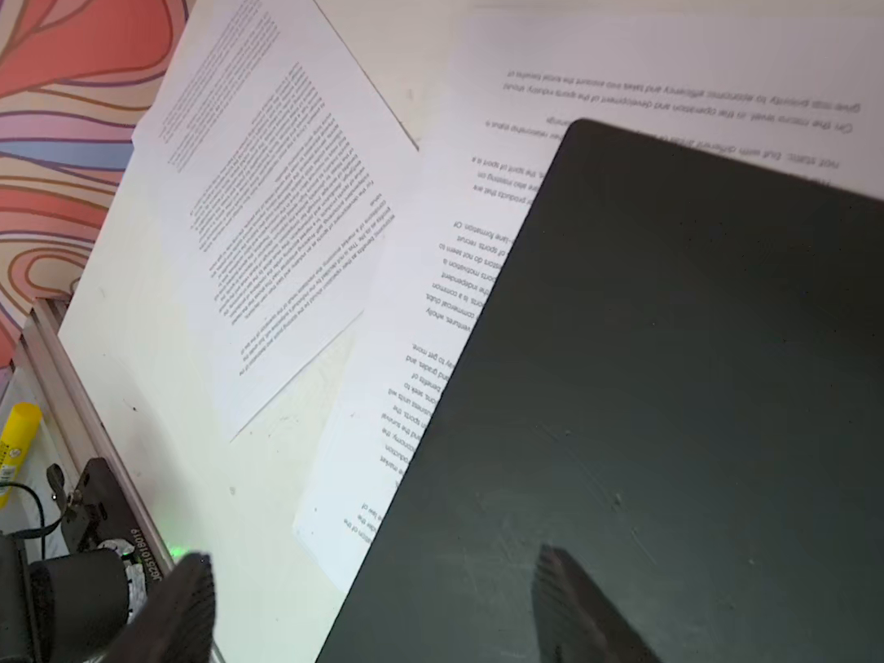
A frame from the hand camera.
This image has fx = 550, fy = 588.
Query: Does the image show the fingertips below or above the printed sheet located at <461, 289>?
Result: below
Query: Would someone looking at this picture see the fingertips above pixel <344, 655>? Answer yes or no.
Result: yes
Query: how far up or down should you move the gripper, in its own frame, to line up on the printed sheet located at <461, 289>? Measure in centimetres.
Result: down: 5 centimeters
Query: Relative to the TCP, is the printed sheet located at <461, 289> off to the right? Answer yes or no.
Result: yes
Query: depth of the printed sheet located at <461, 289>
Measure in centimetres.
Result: 28 centimeters
